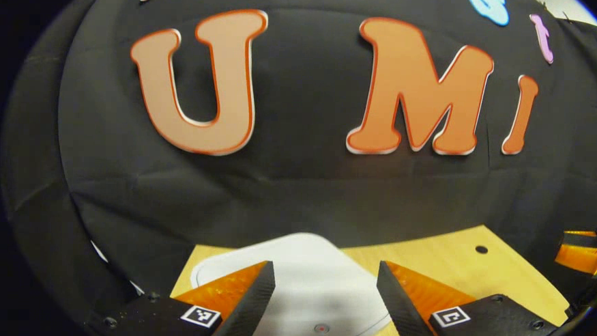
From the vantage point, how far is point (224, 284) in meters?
0.111

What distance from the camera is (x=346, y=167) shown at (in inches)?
19.00

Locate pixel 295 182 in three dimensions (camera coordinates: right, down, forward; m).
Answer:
(-0.007, 0.037, 0.504)

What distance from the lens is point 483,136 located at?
0.443m

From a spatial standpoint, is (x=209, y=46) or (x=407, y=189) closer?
(x=209, y=46)

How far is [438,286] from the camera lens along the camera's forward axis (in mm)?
88

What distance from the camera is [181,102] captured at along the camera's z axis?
401 mm

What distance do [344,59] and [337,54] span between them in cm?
1.8

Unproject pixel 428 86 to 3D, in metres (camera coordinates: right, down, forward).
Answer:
(0.270, -0.200, 0.375)

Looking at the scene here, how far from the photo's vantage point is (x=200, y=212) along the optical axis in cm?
56.4

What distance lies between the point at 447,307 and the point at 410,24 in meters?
0.520

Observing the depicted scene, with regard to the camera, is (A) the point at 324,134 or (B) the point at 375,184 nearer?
(A) the point at 324,134

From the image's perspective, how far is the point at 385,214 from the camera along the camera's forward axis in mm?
572

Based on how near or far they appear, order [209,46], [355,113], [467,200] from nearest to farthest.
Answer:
[209,46] < [355,113] < [467,200]

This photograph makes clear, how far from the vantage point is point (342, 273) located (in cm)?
27.8

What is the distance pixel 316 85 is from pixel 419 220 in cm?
54.5

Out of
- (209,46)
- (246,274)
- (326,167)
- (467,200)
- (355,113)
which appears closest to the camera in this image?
(246,274)

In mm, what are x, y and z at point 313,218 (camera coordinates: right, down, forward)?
(38, 155, 571)

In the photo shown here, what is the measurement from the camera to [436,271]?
0.525m

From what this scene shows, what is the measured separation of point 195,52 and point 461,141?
653 millimetres

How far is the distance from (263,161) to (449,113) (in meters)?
0.449

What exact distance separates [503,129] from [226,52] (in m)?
0.764
